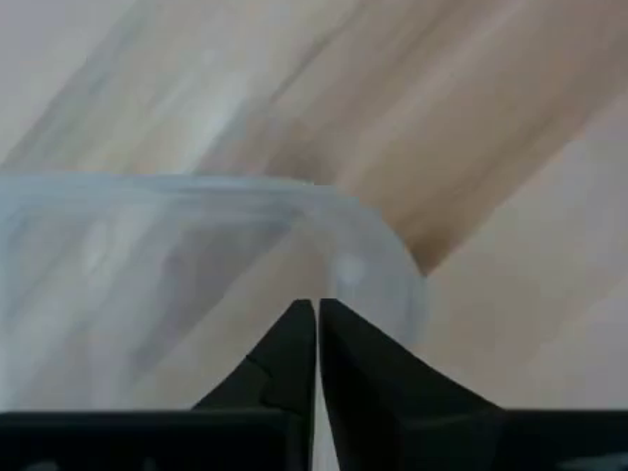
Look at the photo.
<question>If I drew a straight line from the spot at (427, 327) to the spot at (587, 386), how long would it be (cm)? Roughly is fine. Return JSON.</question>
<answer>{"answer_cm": 6}</answer>
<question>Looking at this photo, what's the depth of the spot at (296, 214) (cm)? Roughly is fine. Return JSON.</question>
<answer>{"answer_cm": 15}</answer>
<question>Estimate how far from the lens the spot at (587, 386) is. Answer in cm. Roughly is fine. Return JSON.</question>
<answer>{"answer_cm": 16}</answer>
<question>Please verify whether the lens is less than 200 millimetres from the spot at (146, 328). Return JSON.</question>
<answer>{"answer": true}</answer>
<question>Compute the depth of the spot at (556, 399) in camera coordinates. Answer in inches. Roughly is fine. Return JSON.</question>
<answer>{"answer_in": 6}</answer>
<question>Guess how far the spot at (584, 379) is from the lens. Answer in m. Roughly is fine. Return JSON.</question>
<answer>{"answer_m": 0.16}</answer>
